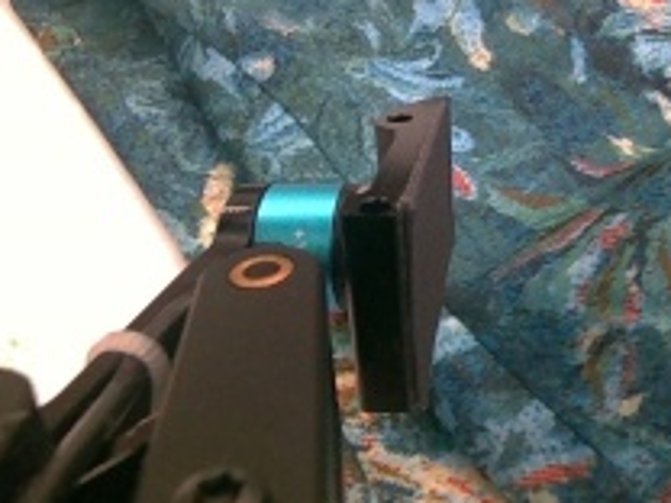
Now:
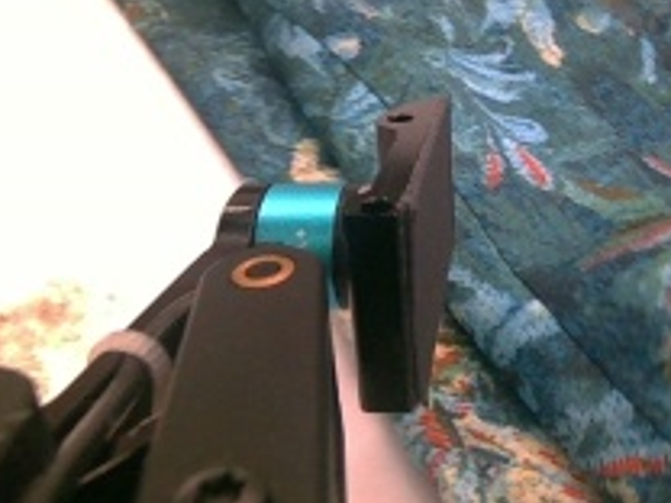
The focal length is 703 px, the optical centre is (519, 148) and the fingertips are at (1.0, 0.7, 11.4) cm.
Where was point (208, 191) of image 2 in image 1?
[119, 225]
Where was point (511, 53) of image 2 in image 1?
[439, 58]
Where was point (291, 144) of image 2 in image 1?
[205, 170]
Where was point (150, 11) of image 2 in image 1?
[62, 38]
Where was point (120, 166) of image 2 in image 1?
[29, 203]
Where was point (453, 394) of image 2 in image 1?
[359, 426]
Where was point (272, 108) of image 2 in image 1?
[186, 133]
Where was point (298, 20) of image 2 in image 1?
[211, 42]
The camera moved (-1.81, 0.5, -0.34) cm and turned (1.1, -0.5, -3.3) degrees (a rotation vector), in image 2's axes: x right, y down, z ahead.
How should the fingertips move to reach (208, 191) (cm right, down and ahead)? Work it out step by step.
Same point in image 1: (119, 225)
Lens distortion: small
Corrected for the turn = (119, 225) rotated by (-1.1, 0.5, 3.3) degrees = (122, 215)
Shift in x = 122 - 208 = -86 px
Pixels from centre = 122 - 519 = -397 px
Depth = (focal length * move right - pixels from centre * move ahead) / shift = (703 * (-1.81) - (-397) * (-0.34)) / (-86) = (-1272.43 - 134.98) / (-86) = -1407.41 / (-86) = 16.4 cm
Right of the camera = (x - centre x) * depth / focal length = (208 - 519) * 16.4 / 703 = -7.3 cm
Down from the camera = (y - centre y) * depth / focal length = (191 - 148) * 16.4 / 703 = 1.0 cm
Offset = (right, down, depth) - fingertips = (-7.3, 1.0, 16.4) - (1.0, 0.7, 11.4) = (-8.3, 0.3, 5.0) cm
Between the fingers? no
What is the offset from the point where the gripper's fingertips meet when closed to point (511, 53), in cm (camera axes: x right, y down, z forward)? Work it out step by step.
Same point in image 1: (439, 58)
Lens distortion: small
Corrected for the turn = (439, 58) rotated by (-1.1, 0.5, 3.3) degrees = (450, 67)
Shift in x = 450 - 511 = -61 px
Pixels from centre = 450 - 519 = -69 px
Depth = (focal length * move right - pixels from centre * move ahead) / shift = (703 * (-1.81) - (-69) * (-0.34)) / (-61) = (-1272.43 - 23.46) / (-61) = -1295.89 / (-61) = 21.2 cm
Right of the camera = (x - centre x) * depth / focal length = (511 - 519) * 21.2 / 703 = -0.2 cm
Down from the camera = (y - centre y) * depth / focal length = (53 - 148) * 21.2 / 703 = -2.9 cm
Offset = (right, down, depth) - fingertips = (-0.2, -2.9, 21.2) - (1.0, 0.7, 11.4) = (-1.2, -3.6, 9.8) cm
Between the fingers? no
